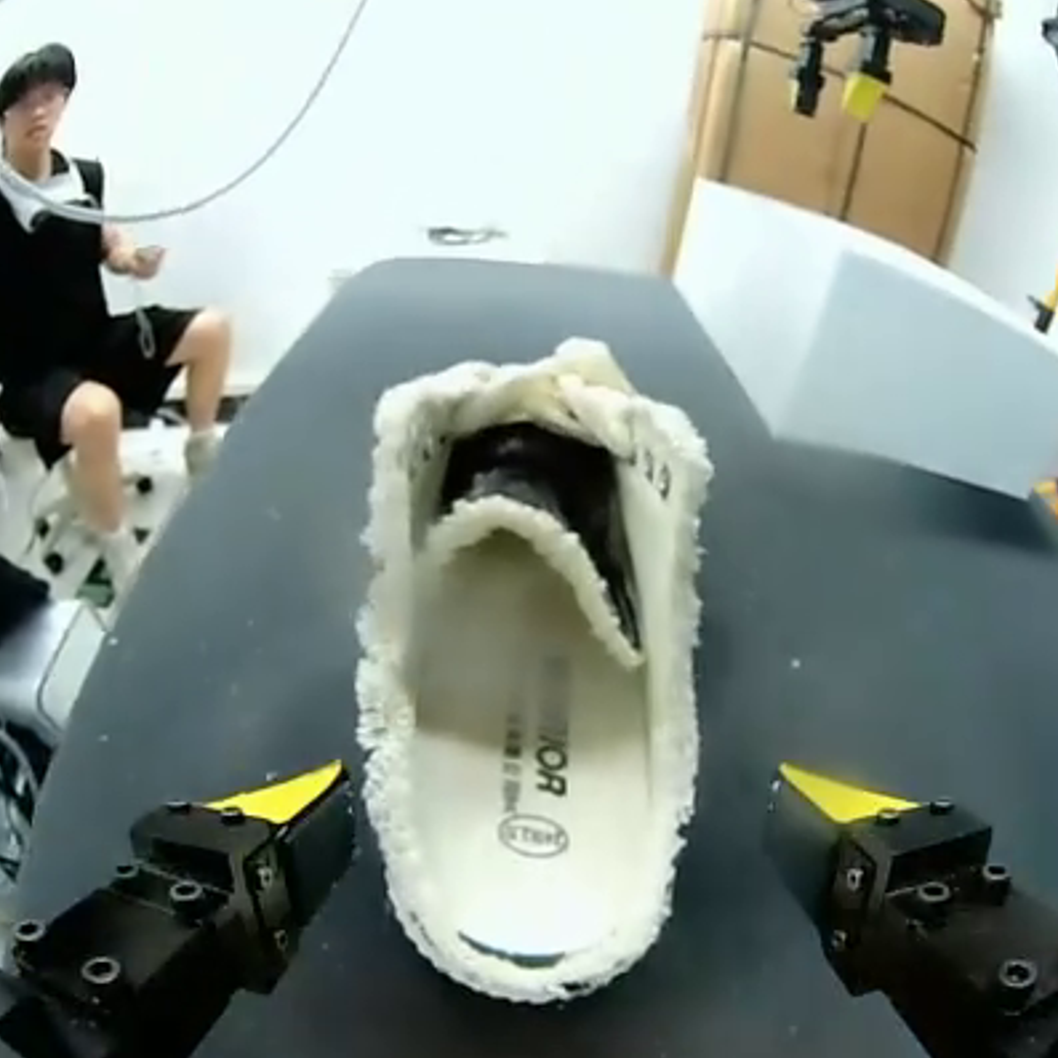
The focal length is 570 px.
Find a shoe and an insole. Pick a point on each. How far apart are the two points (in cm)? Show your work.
Shoe: pixel (526, 627), depth ~ 17.0 cm
Insole: pixel (531, 723), depth ~ 15.3 cm
Difference in the image plane ~ 2.6 cm
Depth difference = 17.0 - 15.3 = 1.7 cm
Distance = sqrt(difference in the image plane**2 + depth difference**2) = sqrt(2.6**2 + 1.7**2) = 3.1 cm
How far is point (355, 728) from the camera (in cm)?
17.4
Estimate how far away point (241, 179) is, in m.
1.066
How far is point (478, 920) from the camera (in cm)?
10.9
